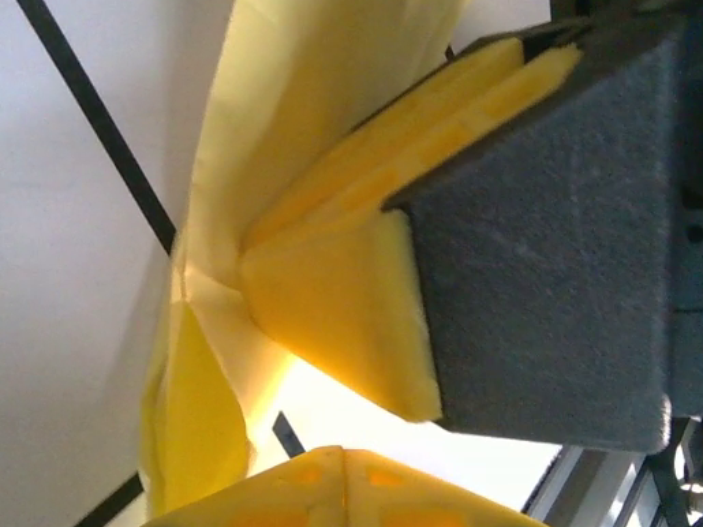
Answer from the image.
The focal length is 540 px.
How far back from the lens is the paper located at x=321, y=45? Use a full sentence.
The paper located at x=321, y=45 has a depth from the camera of 11.4 centimeters.
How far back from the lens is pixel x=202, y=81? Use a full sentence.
Pixel x=202, y=81 has a depth from the camera of 10.4 centimeters.
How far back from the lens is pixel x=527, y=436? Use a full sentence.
Pixel x=527, y=436 has a depth from the camera of 7.9 centimeters.
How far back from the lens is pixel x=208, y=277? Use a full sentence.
Pixel x=208, y=277 has a depth from the camera of 10.0 centimeters.
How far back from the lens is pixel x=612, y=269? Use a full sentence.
Pixel x=612, y=269 has a depth from the camera of 6.9 centimeters.
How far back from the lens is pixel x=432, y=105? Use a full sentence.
Pixel x=432, y=105 has a depth from the camera of 9.8 centimeters.
